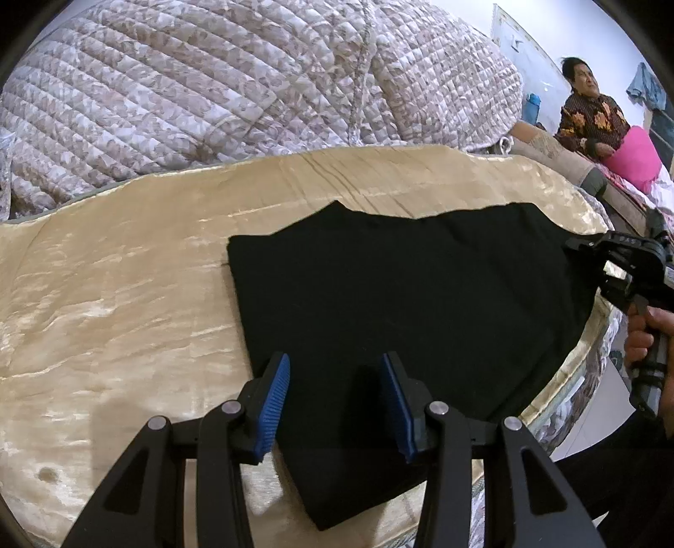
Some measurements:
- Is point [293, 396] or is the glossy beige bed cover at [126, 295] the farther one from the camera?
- The glossy beige bed cover at [126, 295].
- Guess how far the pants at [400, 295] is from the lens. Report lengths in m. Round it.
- About 0.17 meters.
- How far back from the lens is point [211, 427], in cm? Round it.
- About 6 centimeters.
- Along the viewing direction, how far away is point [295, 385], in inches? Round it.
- About 5 inches.
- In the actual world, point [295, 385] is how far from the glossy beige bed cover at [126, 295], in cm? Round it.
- About 16 centimeters.
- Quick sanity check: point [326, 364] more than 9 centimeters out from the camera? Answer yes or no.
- Yes.
